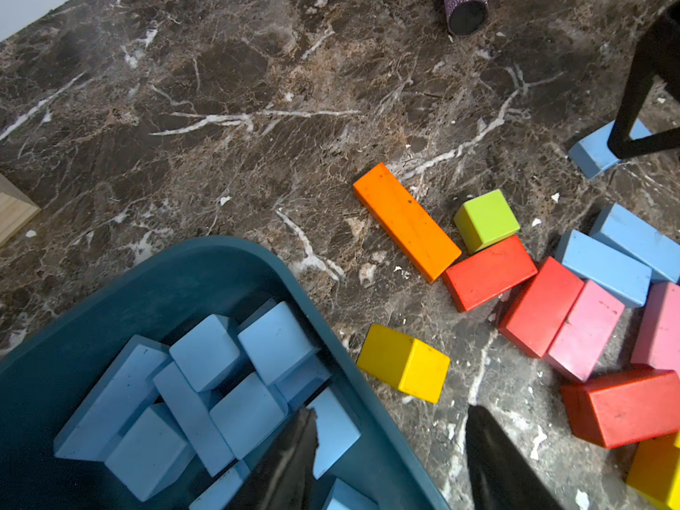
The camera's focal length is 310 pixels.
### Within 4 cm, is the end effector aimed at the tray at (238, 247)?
no

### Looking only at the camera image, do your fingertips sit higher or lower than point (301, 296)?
lower

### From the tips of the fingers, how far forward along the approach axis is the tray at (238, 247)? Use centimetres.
8.0 cm

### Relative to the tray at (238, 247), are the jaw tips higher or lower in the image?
lower

